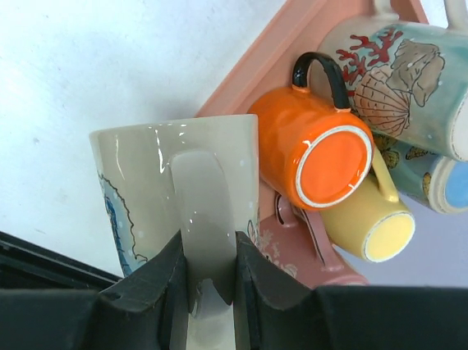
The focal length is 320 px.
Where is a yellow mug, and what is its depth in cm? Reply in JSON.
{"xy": [370, 225], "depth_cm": 27.4}
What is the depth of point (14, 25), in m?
0.223
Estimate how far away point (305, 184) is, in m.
0.245
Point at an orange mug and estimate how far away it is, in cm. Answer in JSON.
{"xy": [315, 147], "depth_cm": 23.2}
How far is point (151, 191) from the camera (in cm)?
14.8
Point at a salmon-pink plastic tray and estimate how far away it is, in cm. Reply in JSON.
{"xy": [300, 24], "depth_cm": 25.5}
